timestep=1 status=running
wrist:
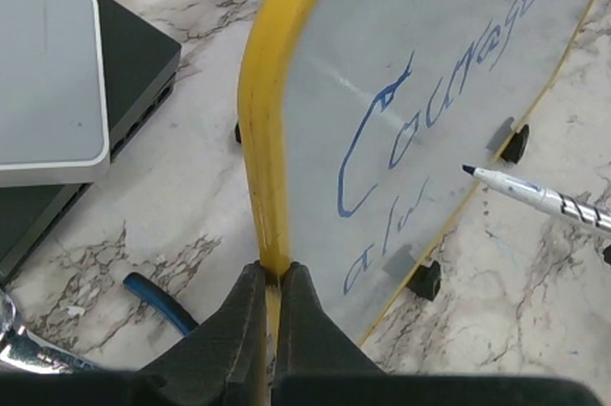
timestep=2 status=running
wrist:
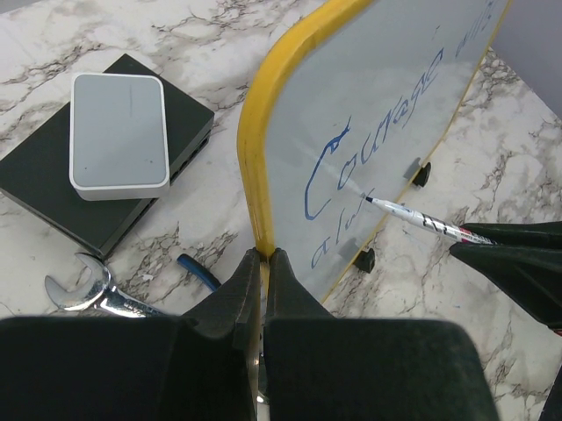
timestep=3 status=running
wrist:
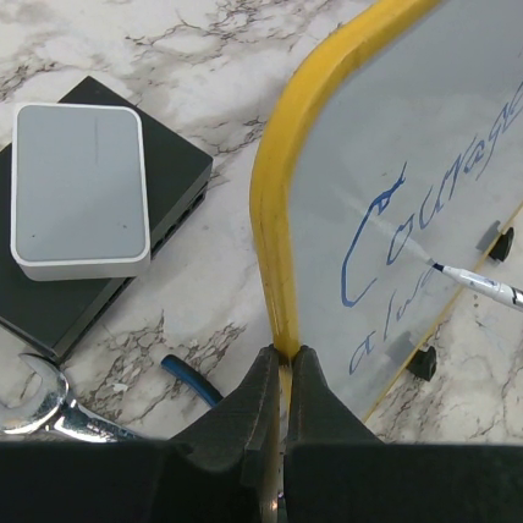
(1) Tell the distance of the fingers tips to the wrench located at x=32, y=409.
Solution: around 215 mm
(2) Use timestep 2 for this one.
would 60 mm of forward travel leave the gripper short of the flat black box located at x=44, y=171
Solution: yes
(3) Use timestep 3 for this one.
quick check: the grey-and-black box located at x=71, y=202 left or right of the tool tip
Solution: left
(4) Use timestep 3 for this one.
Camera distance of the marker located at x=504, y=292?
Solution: around 239 mm
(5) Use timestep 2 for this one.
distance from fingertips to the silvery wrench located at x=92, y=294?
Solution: around 211 mm
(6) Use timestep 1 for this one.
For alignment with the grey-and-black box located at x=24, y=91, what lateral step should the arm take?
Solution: left by 128 mm
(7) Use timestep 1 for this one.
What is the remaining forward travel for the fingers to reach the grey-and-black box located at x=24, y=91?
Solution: around 132 mm
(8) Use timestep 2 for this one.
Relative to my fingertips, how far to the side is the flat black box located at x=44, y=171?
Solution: left by 179 mm
